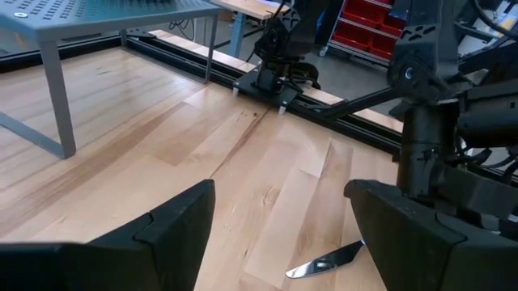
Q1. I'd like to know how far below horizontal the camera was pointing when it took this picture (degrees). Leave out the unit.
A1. 36

